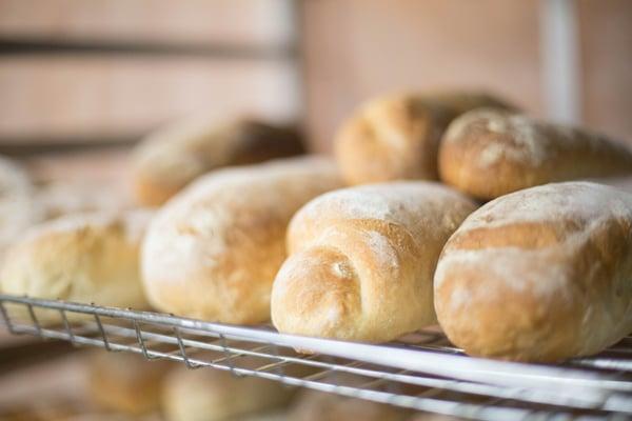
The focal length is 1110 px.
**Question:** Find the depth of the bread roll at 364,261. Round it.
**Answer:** 72 cm.

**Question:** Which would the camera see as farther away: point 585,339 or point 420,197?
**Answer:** Point 420,197.

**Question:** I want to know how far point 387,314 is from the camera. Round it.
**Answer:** 72 cm.

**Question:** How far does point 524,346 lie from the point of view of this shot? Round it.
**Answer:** 65 cm.

